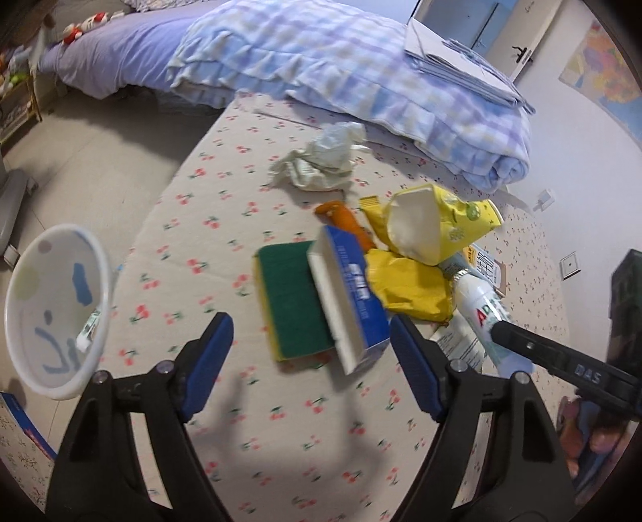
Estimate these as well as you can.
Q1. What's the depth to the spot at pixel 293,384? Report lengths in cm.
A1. 17.0 cm.

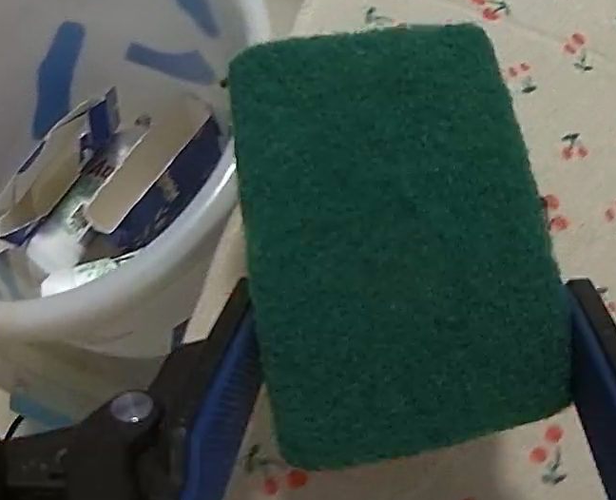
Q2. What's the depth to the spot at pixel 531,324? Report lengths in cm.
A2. 10.1 cm.

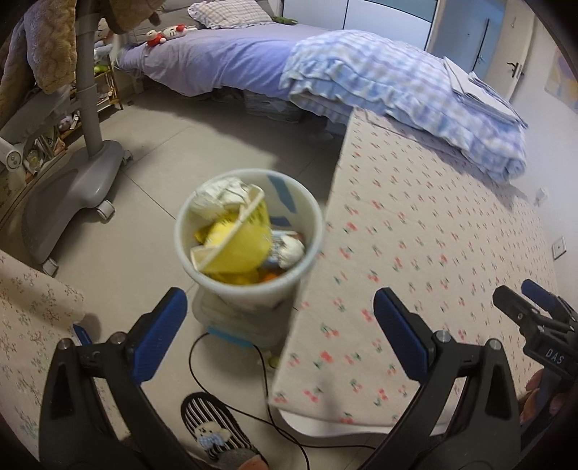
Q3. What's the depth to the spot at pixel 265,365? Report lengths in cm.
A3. 41.5 cm.

